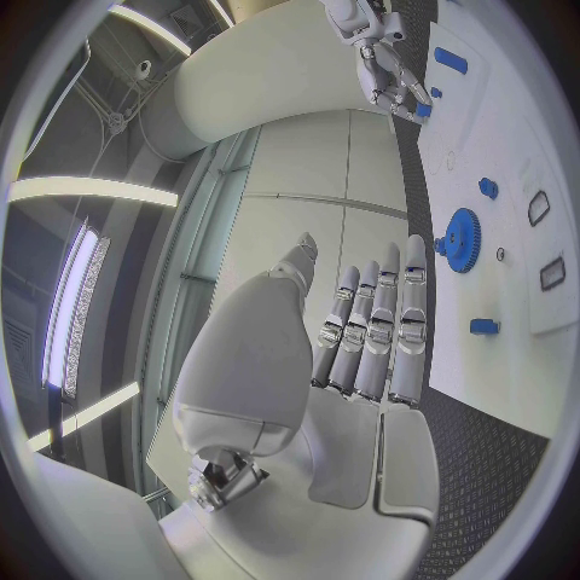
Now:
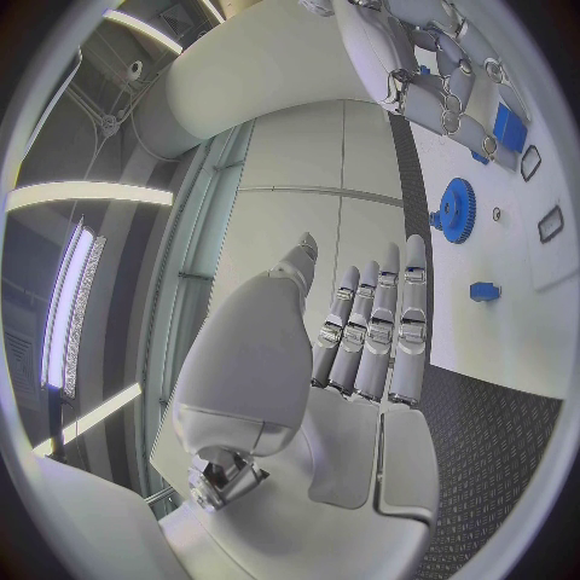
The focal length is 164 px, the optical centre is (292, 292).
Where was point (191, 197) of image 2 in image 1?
[196, 199]
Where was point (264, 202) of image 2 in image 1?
[268, 209]
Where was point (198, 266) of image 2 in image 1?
[201, 268]
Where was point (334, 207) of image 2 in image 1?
[337, 217]
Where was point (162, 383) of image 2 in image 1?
[161, 383]
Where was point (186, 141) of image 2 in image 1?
[193, 144]
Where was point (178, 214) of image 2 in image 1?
[182, 216]
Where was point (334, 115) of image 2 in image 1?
[340, 124]
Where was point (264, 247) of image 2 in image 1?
[267, 253]
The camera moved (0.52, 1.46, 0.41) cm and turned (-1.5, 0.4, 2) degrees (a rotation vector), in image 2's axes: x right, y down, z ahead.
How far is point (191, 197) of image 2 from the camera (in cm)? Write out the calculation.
In image 1: (196, 199)
Lens distortion: too large to triangulate
Depth ≈ 166.3 cm
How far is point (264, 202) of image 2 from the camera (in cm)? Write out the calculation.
In image 1: (268, 209)
Lens distortion: too large to triangulate
Depth ≈ 118.2 cm
